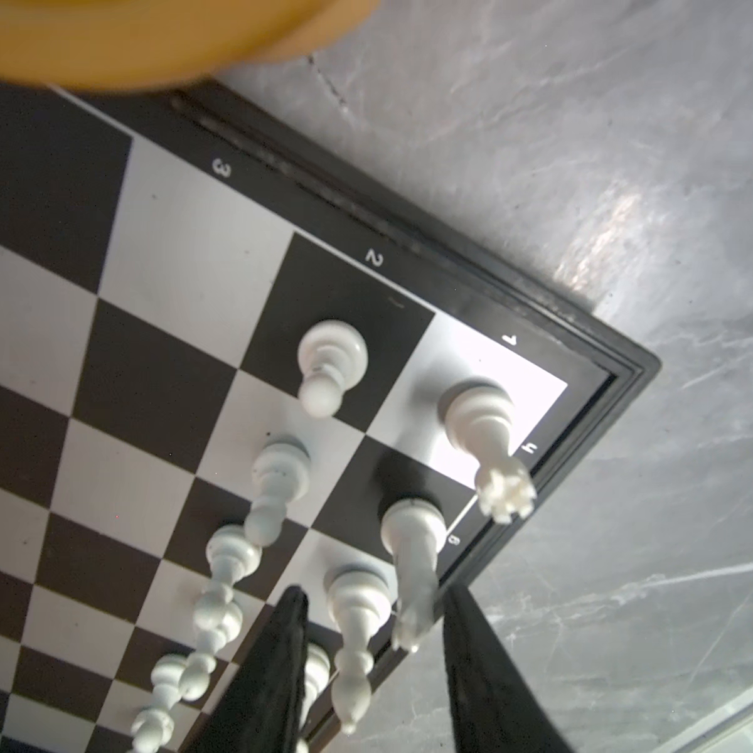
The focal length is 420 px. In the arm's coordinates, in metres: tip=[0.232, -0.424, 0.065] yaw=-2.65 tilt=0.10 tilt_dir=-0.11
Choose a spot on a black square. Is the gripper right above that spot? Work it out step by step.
Black square: pixel (33, 163)
Spot straight below the gripper: (379, 529)
Offset right in the picture ≈ -0.073 m
Offset up in the picture ≈ 0.086 m
Picture right, in the arm's axes = (cos(yaw), sin(yaw)) = (cos(-2.65), sin(-2.65)) = (-0.882, -0.472)
Picture up, in the arm's axes = (-sin(yaw), cos(yaw)) = (0.472, -0.882)
Move = offset right · picture right + offset up · picture up = -0.073 · (-0.882, -0.472) + 0.086 · (0.472, -0.882) = (0.105, -0.041) m
New position = tip + move = (0.232, -0.424) + (0.105, -0.041) = (0.337, -0.465) m
Length of the move = √(0.105² + (-0.041)²) = 0.113 m
Lined up (within 0.02 m)? 0.113 ≥ 0.02, so no
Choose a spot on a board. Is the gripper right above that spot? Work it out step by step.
Board: pixel (46, 331)
Spot straight below the gripper: (379, 529)
Offset right in the picture ≈ -0.083 m
Offset up in the picture ≈ 0.050 m
Picture right, in the arm's axes = (cos(yaw), sin(yaw)) = (cos(-2.65), sin(-2.65)) = (-0.882, -0.472)
Picture up, in the arm's axes = (-sin(yaw), cos(yaw)) = (0.472, -0.882)
Move = offset right · picture right + offset up · picture up = -0.083 · (-0.882, -0.472) + 0.050 · (0.472, -0.882) = (0.097, -0.005) m
New position = tip + move = (0.232, -0.424) + (0.097, -0.005) = (0.329, -0.429) m
Length of the move = √(0.097² + (-0.005)²) = 0.097 m
Lined up (within 0.02 m)? 0.097 ≥ 0.02, so no
